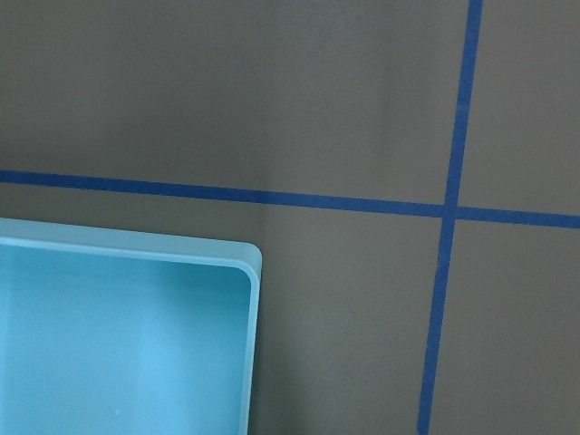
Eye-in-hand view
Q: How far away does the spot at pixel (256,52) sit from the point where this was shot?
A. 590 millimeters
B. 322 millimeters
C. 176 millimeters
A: B.
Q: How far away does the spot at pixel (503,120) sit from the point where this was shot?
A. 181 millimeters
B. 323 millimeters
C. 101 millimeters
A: B.
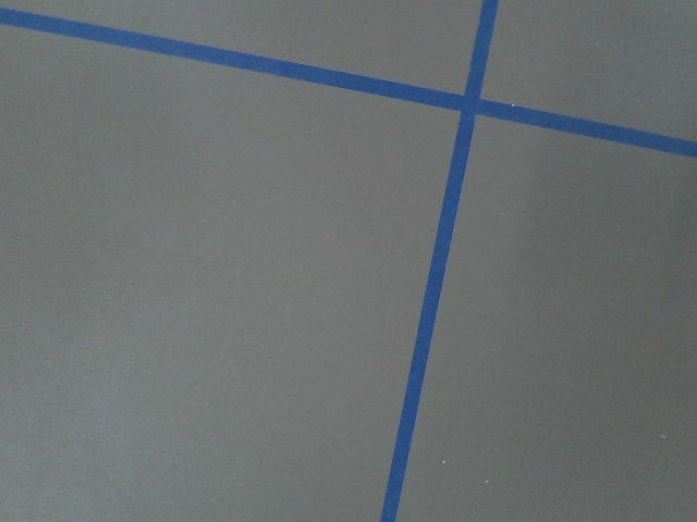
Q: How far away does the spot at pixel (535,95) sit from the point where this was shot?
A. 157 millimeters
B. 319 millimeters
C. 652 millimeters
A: B.
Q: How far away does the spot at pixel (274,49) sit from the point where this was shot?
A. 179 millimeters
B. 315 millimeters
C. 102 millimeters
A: B.
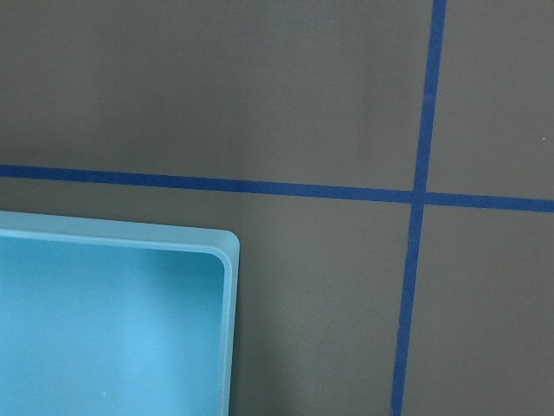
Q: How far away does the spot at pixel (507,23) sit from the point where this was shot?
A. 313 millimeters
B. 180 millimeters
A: A.
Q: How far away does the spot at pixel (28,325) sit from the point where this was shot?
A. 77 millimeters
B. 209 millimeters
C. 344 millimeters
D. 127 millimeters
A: C.
